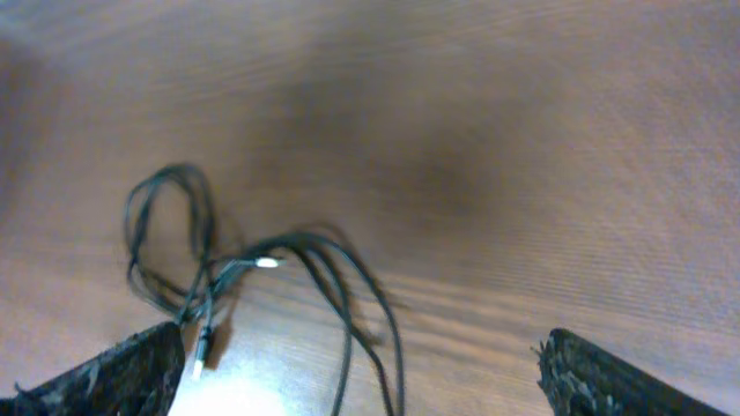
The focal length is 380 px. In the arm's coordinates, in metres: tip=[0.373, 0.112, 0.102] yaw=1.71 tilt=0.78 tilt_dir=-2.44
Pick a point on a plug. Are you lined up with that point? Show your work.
Plug: pixel (206, 333)
Where the gripper would land, going straight down: (468, 317)
Offset right in the picture ≈ -0.186 m
Offset up in the picture ≈ -0.019 m
Picture right, in the arm's axes = (cos(yaw), sin(yaw)) = (cos(1.71), sin(1.71)) = (-0.139, 0.990)
Picture up, in the arm's axes = (-sin(yaw), cos(yaw)) = (-0.990, -0.139)
Move = offset right * picture right + offset up * picture up = -0.186 * (-0.139, 0.990) + (-0.019) * (-0.990, -0.139) = (0.045, -0.181) m
Target = tip + move = (0.373, 0.112) + (0.045, -0.181) = (0.418, -0.069) m
Length of the move = sqrt(0.045^2 + (-0.181)^2) = 0.187 m
Lined up (within 0.02 m)? 0.187 >= 0.02, so no
